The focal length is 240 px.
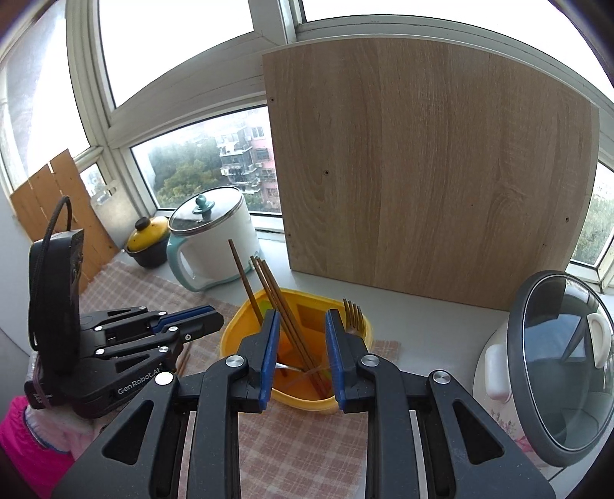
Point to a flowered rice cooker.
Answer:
(548, 368)

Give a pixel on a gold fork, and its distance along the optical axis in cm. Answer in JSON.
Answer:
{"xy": [354, 313], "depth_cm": 22.9}

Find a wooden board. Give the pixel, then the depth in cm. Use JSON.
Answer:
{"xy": [429, 172], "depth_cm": 27.3}

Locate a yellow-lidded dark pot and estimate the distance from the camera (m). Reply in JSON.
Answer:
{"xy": [147, 239], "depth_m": 0.525}

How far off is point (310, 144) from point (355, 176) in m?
0.08

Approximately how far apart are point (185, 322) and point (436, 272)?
366 mm

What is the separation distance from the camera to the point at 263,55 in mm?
260

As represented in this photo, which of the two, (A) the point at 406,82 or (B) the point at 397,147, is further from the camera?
(B) the point at 397,147

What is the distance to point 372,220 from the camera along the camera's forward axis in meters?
0.35

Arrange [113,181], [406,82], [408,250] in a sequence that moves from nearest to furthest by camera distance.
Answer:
1. [406,82]
2. [408,250]
3. [113,181]

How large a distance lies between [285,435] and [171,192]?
0.78 m

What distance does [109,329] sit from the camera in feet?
0.44

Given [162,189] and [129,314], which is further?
[162,189]

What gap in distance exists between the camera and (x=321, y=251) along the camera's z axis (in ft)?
1.40

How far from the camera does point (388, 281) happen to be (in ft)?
1.32

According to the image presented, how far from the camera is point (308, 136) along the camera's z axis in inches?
12.48

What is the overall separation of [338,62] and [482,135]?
21.3 cm

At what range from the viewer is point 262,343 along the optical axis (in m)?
0.09

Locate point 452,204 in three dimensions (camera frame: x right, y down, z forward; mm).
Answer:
(211, -72, 280)

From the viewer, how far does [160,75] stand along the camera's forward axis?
357 millimetres

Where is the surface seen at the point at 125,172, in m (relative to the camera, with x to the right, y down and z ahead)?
(-0.647, -0.300, 0.643)

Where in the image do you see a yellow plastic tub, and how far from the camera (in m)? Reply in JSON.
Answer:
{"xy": [234, 336], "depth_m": 0.243}
